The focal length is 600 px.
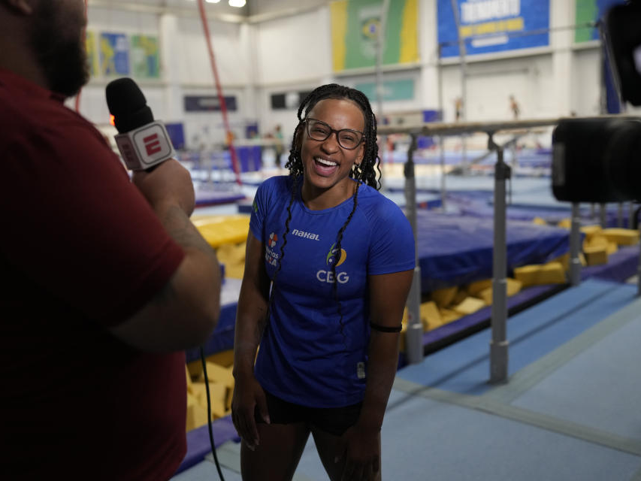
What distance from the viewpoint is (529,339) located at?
12.0 feet

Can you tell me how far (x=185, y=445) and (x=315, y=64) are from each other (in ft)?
74.3

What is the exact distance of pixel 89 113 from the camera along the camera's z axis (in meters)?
18.9

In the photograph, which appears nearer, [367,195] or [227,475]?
[367,195]

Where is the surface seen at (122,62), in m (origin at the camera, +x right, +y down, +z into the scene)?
(-6.64, -5.98, 19.97)

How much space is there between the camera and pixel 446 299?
13.6 ft

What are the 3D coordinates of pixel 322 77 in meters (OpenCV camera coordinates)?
(0.08, -6.13, 22.34)

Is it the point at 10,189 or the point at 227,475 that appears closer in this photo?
the point at 10,189

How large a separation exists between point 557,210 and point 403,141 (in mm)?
10774

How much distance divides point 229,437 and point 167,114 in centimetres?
2073

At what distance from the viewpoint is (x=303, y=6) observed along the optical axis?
2242 cm

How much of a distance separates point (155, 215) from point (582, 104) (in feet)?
61.0

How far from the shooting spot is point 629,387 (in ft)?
9.42

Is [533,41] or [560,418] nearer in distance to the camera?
[560,418]

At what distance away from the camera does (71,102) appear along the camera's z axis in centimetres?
1705

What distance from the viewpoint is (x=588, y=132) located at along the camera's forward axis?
103 centimetres

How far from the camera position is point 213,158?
1389cm

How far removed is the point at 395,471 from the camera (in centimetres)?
222

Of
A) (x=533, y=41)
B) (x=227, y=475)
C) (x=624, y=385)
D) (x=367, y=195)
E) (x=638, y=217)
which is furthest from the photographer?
(x=533, y=41)

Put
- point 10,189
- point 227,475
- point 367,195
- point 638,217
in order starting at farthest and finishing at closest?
point 638,217 → point 227,475 → point 367,195 → point 10,189

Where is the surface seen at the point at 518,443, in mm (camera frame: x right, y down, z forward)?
(792, 815, 2383)

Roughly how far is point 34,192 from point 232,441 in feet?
6.70

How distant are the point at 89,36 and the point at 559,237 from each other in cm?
1703
